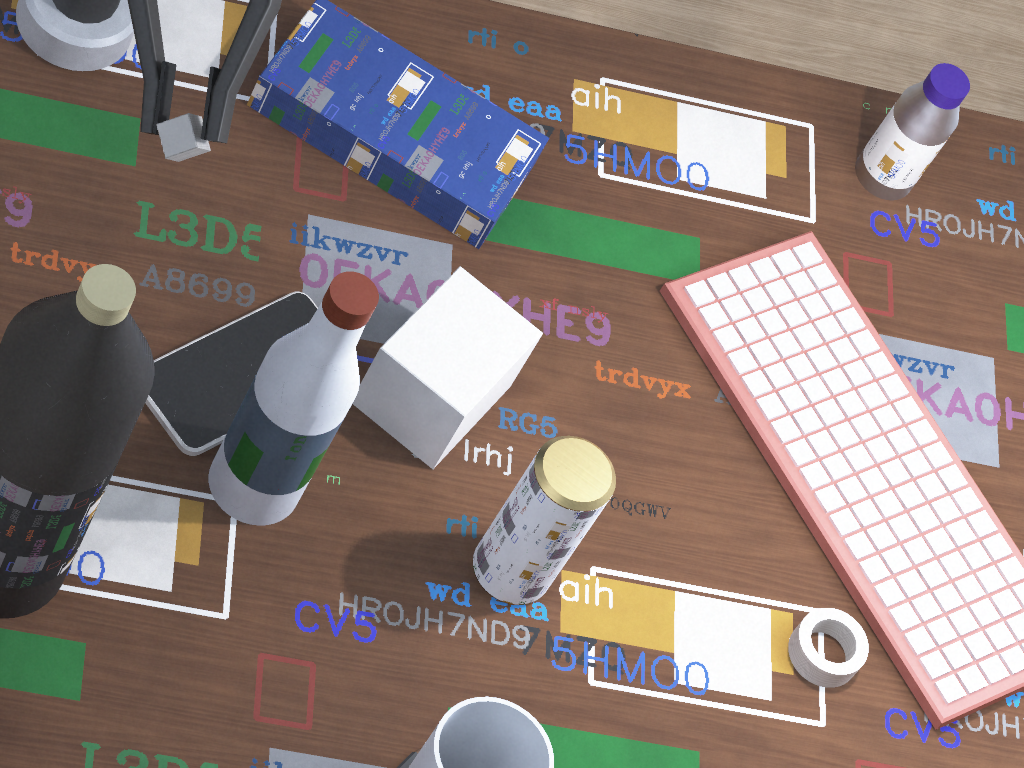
lens-to-can seen at [544, 520] distance (m): 2.3
the keyboard seen at [865, 470] depth (from camera) (m): 2.5
the cube seen at [182, 137] camera range (m): 2.0
the surface at [435, 172] distance to camera (m): 2.5
depth difference (the surface at [862, 94] farther than the surface at [587, 506]) (m): 0.4
the surface at [810, 344] depth from viewpoint (m): 2.5
depth of the surface at [28, 420] (m): 2.0
